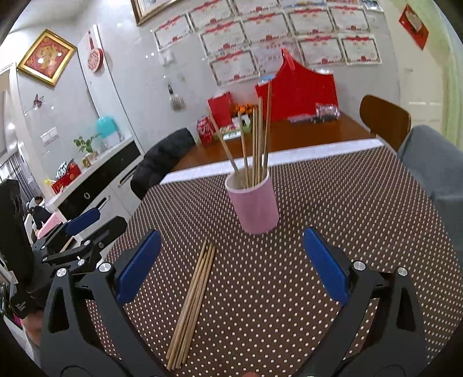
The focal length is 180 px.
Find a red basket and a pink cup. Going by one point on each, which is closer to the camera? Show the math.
Red basket: at (298, 88), depth ≈ 74.4 cm
Pink cup: at (254, 204), depth ≈ 29.8 cm
Depths: 29.8 < 74.4
Closer to the camera: pink cup
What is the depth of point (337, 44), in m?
0.683
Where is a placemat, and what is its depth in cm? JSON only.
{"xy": [267, 309], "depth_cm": 20.7}
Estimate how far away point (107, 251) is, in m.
0.942
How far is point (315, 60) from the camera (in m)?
0.787
